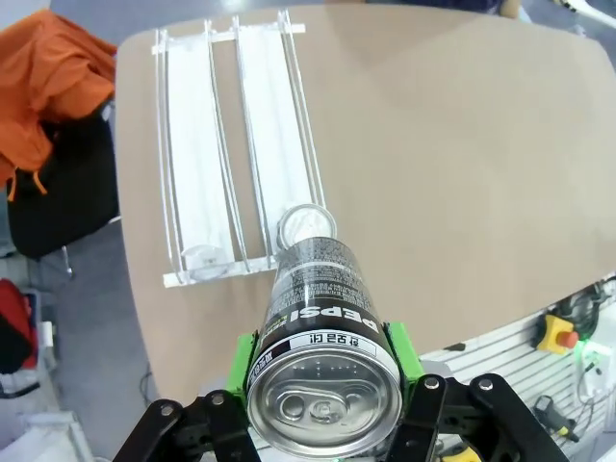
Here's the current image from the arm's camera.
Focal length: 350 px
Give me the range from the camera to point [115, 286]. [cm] about 128.7 cm
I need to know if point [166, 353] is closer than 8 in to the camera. no
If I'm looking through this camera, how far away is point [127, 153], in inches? about 17.9 in
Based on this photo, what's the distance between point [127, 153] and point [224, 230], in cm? about 19.0 cm
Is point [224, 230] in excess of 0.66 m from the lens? no
